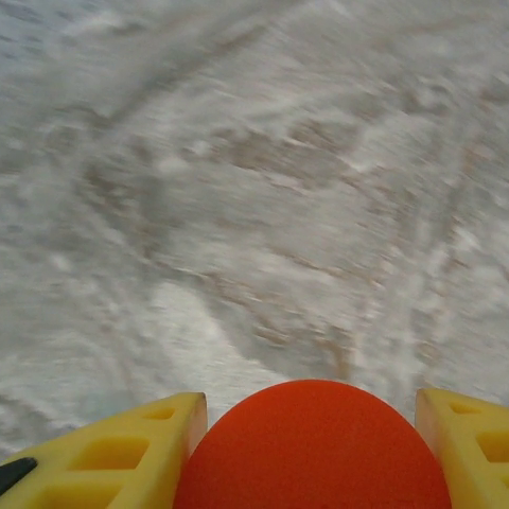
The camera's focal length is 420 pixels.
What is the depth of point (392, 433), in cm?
7.4
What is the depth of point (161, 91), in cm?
34.2
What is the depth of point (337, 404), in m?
0.077
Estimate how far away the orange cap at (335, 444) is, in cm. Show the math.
Actual size: about 4.1 cm
Edges: (199, 444), (424, 444)
Size in pixels = 424 - 199 = 225 px
Depth = focal length * actual size / size in pixels = 420 * 4.1 / 225 = 7.7 cm
